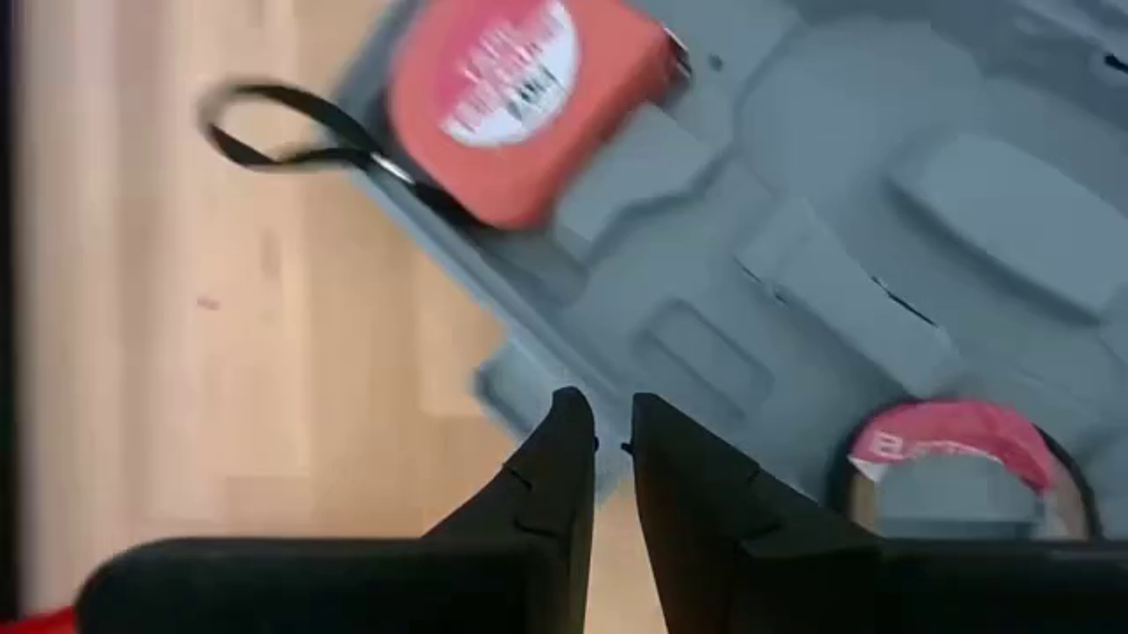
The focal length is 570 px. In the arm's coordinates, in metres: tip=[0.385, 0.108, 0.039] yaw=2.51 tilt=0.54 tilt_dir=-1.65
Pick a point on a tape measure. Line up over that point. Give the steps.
Tape measure: pixel (522, 73)
Spot straight below the gripper: (654, 413)
Offset right in the image ≈ -0.024 m
Offset up in the image ≈ 0.080 m
Image right, in the arm's axes = (cos(yaw), sin(yaw)) = (cos(2.51), sin(2.51)) = (-0.807, 0.590)
Image up, in the arm's axes = (-sin(yaw), cos(yaw)) = (-0.590, -0.807)
Move = offset right × image right + offset up × image up = -0.024 × (-0.807, 0.590) + 0.080 × (-0.590, -0.807) = (-0.028, -0.079) m
Target = tip + move = (0.385, 0.108) + (-0.028, -0.079) = (0.357, 0.029) m
Length of the move = √((-0.028)² + (-0.079)²) = 0.084 m
Lined up already (within 0.02 m)? 0.084 ≥ 0.02, so no
